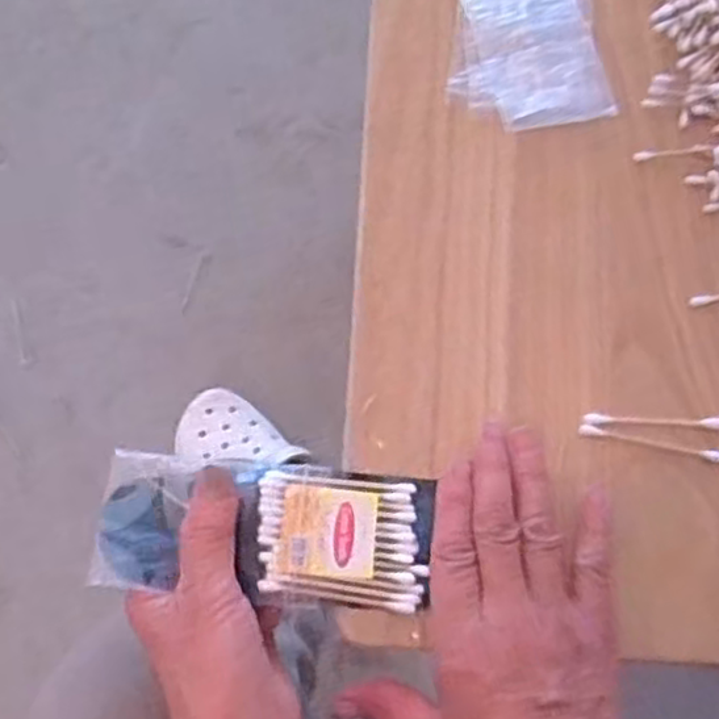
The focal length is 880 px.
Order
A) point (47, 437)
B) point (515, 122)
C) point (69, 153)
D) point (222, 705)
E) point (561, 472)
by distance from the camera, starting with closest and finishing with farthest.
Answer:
point (222, 705)
point (561, 472)
point (515, 122)
point (47, 437)
point (69, 153)

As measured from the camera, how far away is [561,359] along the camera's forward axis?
44.8cm

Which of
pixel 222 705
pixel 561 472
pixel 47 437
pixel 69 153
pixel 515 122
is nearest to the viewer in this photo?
pixel 222 705

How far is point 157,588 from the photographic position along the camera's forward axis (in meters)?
0.393

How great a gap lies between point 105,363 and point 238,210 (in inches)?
8.73

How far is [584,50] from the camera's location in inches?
19.72

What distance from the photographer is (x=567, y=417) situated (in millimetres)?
436

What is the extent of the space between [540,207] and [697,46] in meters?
0.137

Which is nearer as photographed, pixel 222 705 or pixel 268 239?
pixel 222 705

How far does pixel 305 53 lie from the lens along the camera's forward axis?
3.587 feet

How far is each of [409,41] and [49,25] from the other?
767mm

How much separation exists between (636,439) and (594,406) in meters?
0.026

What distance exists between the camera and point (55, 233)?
1024mm

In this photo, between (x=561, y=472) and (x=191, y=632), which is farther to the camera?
(x=561, y=472)

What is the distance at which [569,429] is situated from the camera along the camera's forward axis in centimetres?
43.3

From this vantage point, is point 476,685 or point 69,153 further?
point 69,153

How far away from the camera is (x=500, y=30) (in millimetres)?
509

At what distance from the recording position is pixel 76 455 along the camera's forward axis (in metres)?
0.931

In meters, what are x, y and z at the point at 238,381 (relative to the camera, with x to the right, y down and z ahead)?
(-0.130, 0.024, 0.945)

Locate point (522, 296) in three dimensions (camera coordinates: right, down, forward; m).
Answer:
(0.086, -0.033, 0.460)

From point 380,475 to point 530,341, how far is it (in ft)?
0.347

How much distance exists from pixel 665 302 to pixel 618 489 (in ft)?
0.347

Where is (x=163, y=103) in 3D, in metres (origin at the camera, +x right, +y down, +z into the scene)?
(-0.239, -0.314, 1.083)
